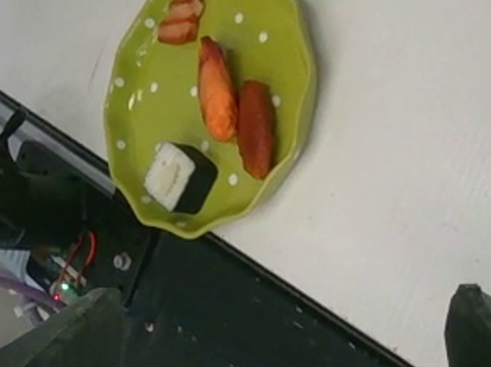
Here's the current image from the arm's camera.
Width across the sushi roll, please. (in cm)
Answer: roughly 4.5 centimetres
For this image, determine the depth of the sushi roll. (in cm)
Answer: roughly 49.5 centimetres
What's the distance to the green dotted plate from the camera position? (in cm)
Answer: roughly 50.2 centimetres
